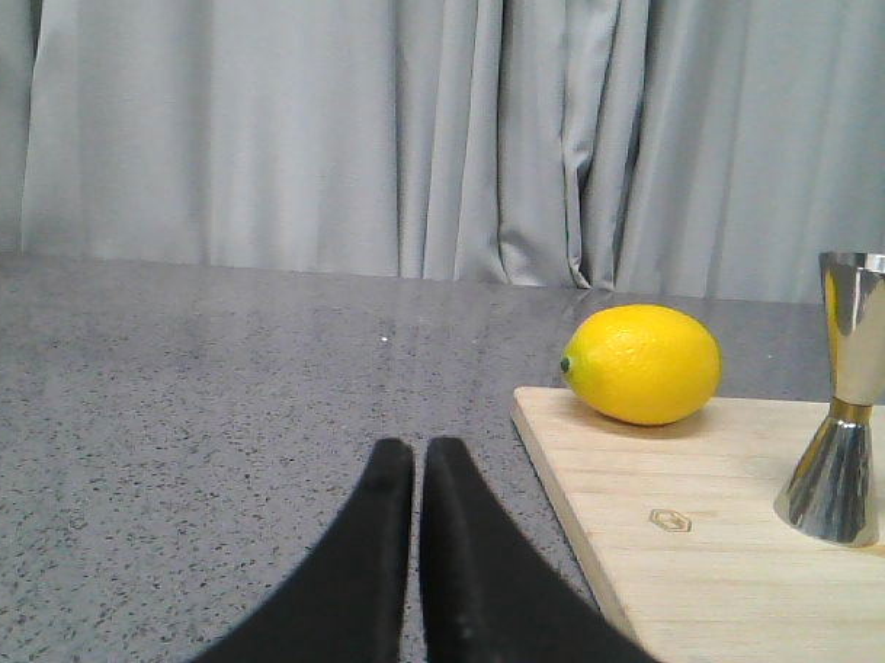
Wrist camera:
In this image, the lemon sits on the gripper's right.
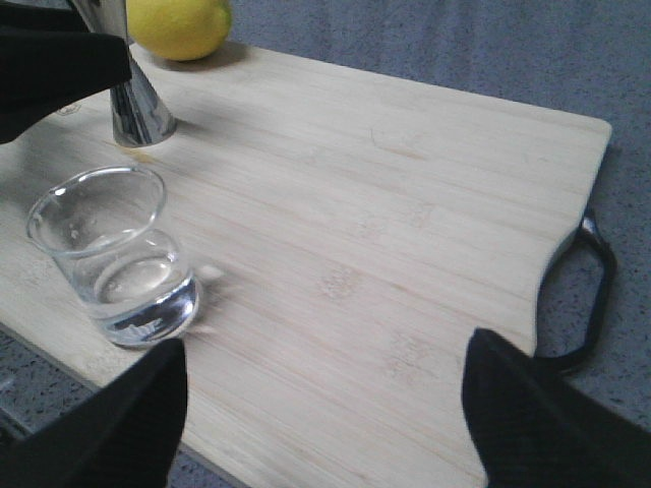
In this image, the jigger sits on the gripper's left.
